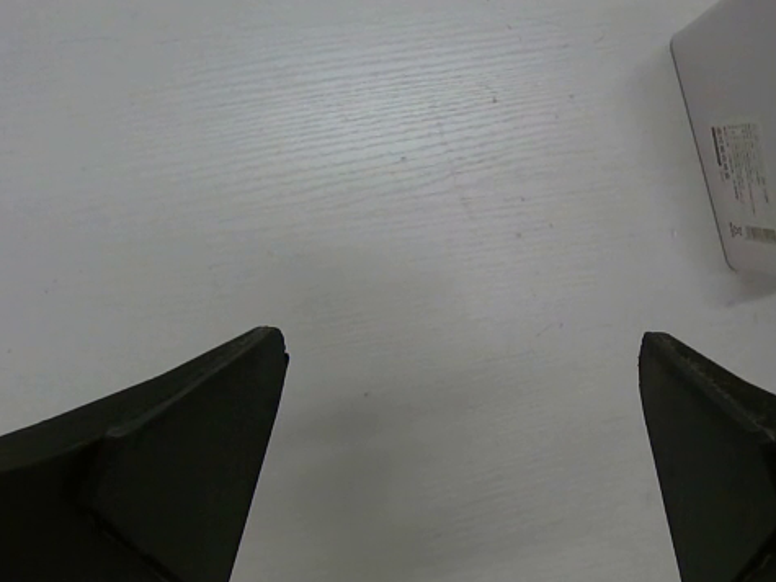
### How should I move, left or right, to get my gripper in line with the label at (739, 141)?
right

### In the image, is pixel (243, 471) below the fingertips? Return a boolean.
true

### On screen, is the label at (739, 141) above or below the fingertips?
above

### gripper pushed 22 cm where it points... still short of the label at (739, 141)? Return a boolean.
false

